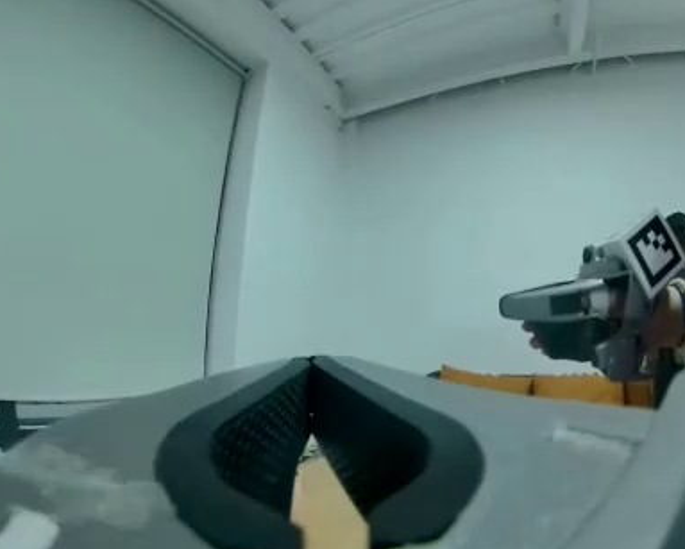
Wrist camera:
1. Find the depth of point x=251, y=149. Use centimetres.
138.8 centimetres.
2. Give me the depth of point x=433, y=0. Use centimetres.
123.1 centimetres.
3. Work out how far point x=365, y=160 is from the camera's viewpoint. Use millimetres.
2310 millimetres.
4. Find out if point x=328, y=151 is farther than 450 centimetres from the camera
Nope.
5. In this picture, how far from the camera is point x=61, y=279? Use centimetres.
72.0 centimetres.
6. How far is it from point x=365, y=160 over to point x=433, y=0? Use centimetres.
140.2 centimetres.
